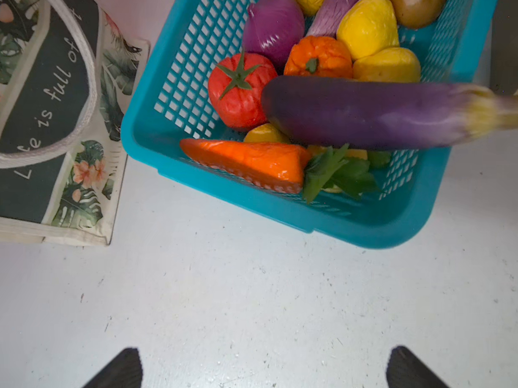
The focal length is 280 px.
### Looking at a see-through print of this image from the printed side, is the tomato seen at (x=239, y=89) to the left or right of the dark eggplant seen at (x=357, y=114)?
Left

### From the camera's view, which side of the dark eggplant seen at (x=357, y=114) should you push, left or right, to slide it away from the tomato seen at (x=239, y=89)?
Left

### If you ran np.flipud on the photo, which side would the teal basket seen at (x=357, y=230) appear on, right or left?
Right

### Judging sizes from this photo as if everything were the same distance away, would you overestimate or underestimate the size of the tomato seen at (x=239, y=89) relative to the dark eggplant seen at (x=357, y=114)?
Underestimate

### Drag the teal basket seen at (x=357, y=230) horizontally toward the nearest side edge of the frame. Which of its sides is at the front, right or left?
Right

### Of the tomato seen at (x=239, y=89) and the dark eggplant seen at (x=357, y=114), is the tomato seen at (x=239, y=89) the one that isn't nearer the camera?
Yes

